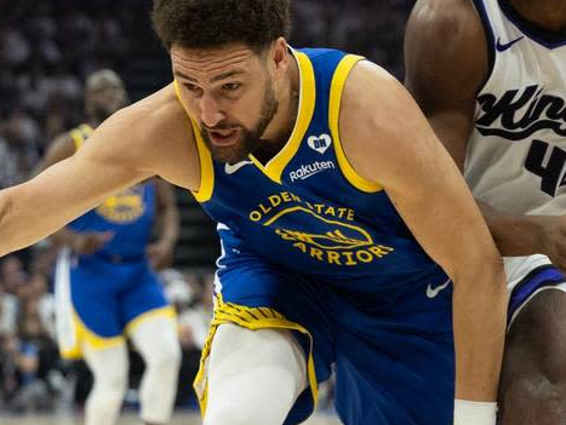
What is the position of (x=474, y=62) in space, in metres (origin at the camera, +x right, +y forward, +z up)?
(0.41, 4.15, 0.32)

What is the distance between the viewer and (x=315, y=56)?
3837mm

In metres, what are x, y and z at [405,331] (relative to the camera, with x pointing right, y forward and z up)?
(0.28, 4.31, -0.27)

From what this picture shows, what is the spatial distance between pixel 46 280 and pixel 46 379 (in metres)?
1.04

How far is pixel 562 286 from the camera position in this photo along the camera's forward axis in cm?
417

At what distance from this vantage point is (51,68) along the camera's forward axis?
2271cm

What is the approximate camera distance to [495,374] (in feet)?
12.6

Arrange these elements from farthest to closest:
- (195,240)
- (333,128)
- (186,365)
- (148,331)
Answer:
1. (195,240)
2. (186,365)
3. (148,331)
4. (333,128)

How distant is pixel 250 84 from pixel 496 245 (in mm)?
713

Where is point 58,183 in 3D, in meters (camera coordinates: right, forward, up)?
(-0.45, 3.84, 0.06)

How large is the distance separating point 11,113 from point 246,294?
58.1 feet

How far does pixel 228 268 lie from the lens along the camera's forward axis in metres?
4.27

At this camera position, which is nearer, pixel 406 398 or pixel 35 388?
pixel 406 398

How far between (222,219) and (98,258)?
19.3 ft

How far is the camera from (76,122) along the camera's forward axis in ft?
70.7

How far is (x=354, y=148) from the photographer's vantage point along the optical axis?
3746 mm

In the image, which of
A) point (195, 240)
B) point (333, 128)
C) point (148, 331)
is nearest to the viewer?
point (333, 128)

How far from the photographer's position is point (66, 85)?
22.2m

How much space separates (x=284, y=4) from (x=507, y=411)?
950 millimetres

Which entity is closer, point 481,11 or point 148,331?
point 481,11

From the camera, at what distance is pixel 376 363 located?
14.1ft

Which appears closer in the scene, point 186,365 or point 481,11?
point 481,11

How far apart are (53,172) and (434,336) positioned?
990 mm
